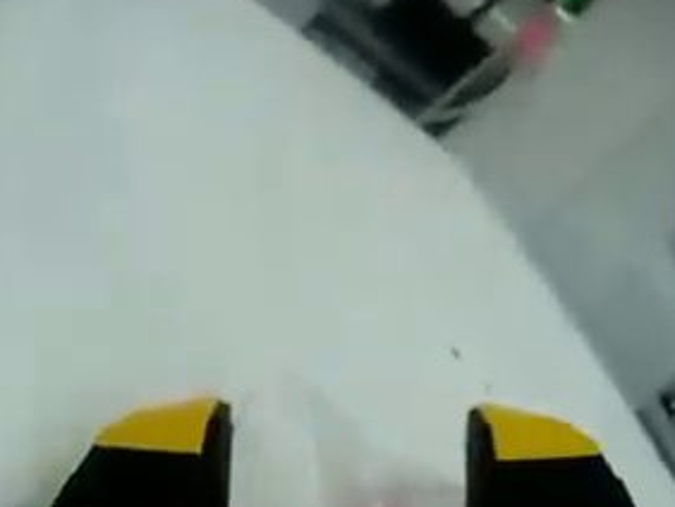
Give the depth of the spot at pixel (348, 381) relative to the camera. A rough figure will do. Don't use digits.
twenty-two centimetres
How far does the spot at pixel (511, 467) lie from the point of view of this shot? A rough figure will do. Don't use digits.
nine centimetres
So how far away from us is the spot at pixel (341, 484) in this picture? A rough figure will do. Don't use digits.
seventeen centimetres
